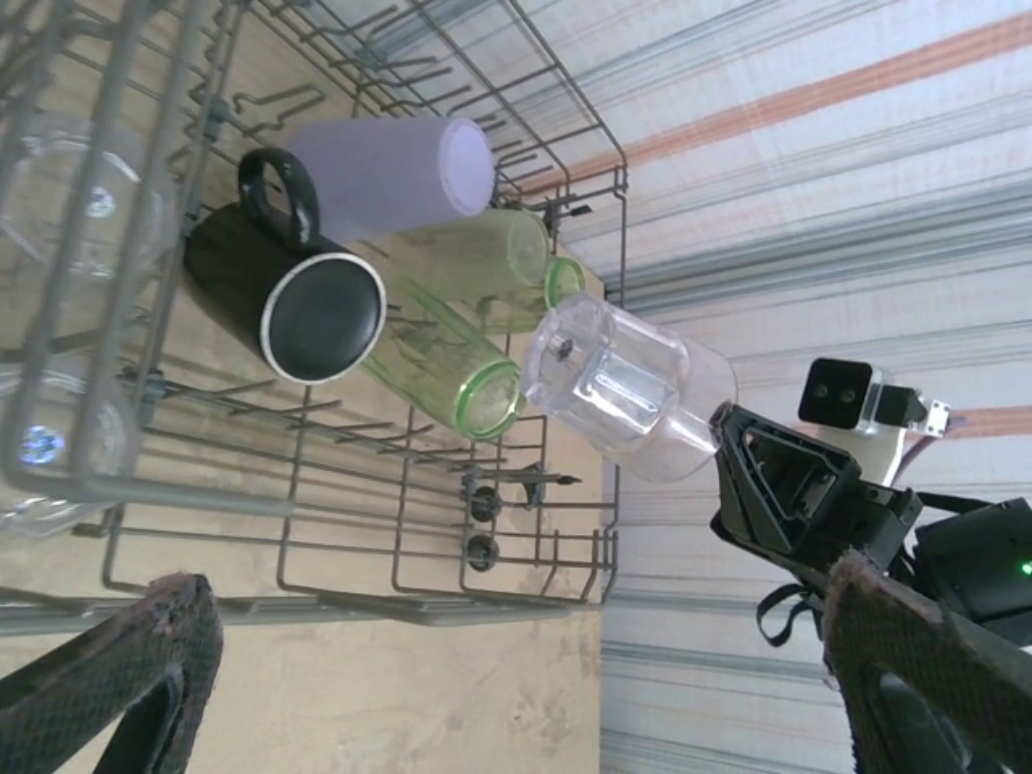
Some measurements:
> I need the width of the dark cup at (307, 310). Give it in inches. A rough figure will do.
3
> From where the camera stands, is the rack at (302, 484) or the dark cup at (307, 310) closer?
dark cup
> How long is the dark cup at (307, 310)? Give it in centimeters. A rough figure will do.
12
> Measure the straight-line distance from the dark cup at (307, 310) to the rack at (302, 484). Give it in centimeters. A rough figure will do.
18
